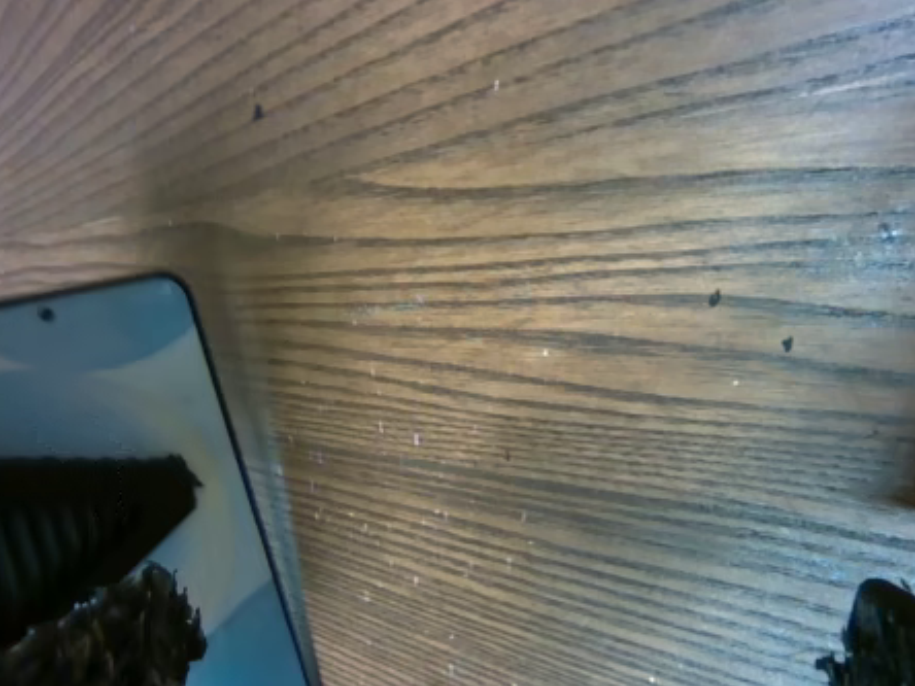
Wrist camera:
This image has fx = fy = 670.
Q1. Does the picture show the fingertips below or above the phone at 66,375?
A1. below

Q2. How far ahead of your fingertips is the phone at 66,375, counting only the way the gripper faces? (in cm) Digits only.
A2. 7.0

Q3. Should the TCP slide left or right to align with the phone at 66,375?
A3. left

